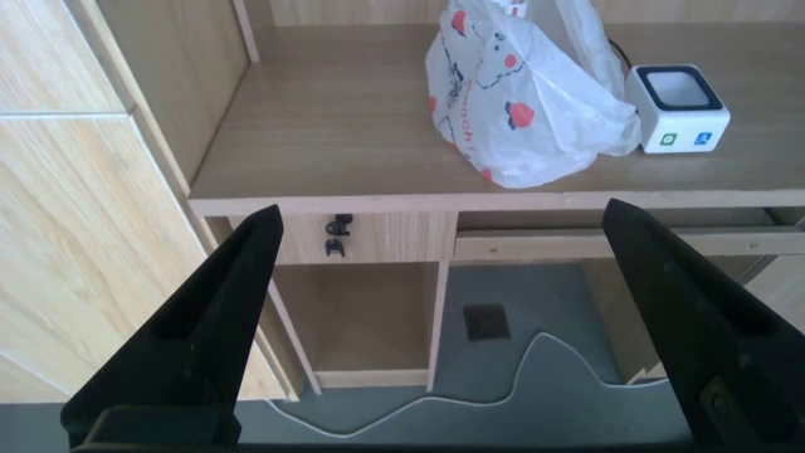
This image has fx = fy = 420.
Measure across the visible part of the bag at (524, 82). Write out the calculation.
Physical span ~ 23.0 cm
Edges: (432, 113), (612, 53)
Apparent span = sqrt((612 - 432)**2 + (113 - 53)**2) = 190 px
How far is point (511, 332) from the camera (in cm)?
105.0
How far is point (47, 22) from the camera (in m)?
0.320
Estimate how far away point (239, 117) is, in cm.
54.7
